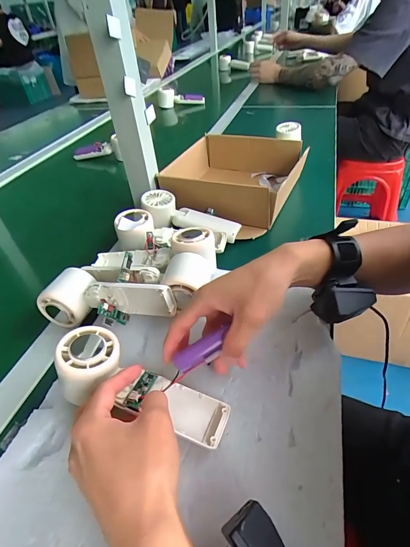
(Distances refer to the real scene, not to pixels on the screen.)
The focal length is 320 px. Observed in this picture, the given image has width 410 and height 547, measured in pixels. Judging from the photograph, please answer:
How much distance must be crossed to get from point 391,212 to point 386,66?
2.313 ft

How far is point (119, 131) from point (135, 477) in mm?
455

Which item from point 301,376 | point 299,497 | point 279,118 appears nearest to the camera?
point 299,497

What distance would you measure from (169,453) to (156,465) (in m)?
0.012

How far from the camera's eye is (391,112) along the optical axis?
1.188 m

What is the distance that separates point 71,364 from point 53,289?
0.125m

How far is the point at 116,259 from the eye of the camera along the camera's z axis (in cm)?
45.7

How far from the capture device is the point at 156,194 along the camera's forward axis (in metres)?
0.523

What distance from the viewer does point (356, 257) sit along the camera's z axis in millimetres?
323

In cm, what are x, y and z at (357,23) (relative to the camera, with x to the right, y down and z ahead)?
(105.2, -172.5, 221.6)

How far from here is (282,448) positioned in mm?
269

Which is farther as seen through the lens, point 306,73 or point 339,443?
point 306,73

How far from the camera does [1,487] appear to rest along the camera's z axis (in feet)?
0.854

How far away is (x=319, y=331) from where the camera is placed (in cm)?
35.4

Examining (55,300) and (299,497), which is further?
(55,300)

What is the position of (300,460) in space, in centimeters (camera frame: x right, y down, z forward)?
(7.8, 15.2, 26.0)

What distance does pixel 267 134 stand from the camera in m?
1.078

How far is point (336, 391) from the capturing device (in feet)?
0.973

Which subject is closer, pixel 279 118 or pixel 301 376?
pixel 301 376

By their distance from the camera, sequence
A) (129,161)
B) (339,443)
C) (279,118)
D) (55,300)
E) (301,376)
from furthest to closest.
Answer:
1. (279,118)
2. (129,161)
3. (55,300)
4. (301,376)
5. (339,443)

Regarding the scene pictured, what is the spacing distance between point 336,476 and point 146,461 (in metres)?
0.153

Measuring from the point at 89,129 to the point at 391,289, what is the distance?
102.5cm

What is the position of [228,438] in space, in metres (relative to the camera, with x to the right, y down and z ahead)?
(0.020, 0.143, 0.279)
